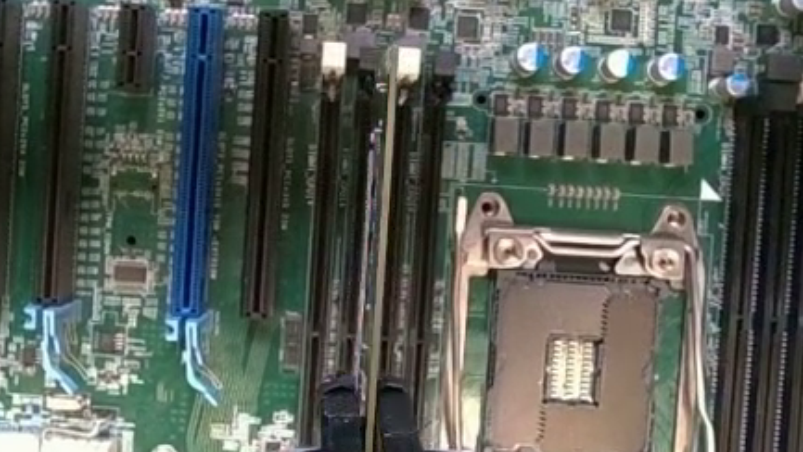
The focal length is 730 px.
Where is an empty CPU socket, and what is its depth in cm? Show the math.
Position in the image: (583, 341)
Endpoints: (493, 362), (652, 376)
Size in pixels = sqrt((652 - 493)^2 + (376 - 362)^2) = 160 px
Real size: about 4.8 cm
Distance = focal length * real size / size in pixels = 730 * 4.8 / 160 = 21.9 cm
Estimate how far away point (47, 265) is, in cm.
21.0
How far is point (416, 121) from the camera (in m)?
0.215
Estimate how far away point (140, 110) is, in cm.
21.9
